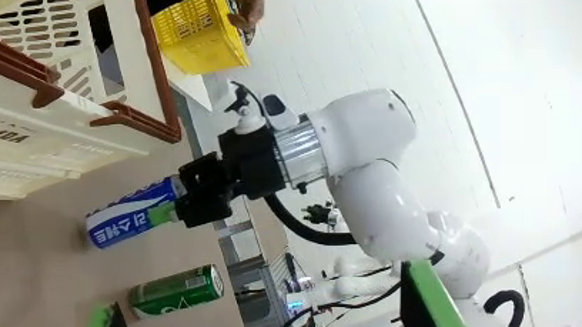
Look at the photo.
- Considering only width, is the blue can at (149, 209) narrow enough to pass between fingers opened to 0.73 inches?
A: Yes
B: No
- B: No
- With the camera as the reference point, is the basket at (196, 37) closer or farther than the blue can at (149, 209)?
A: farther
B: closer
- A: farther
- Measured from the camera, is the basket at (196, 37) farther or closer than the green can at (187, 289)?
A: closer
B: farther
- B: farther
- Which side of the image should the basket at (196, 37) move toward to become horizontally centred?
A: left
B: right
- B: right
